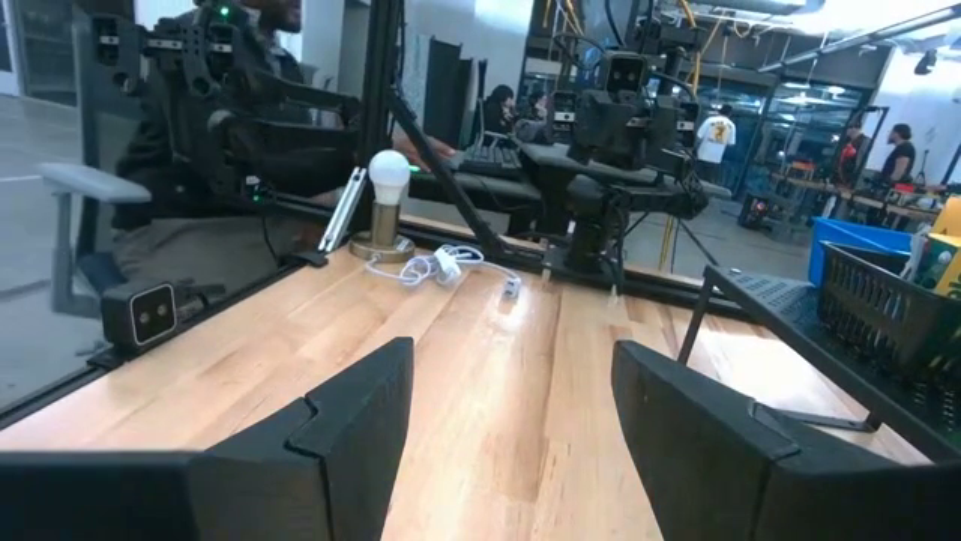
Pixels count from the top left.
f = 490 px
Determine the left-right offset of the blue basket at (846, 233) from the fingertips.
right 314 millimetres
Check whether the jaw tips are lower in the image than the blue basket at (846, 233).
yes
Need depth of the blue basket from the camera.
425 millimetres
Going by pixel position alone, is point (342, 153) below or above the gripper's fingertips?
above
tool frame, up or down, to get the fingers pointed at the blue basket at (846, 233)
down
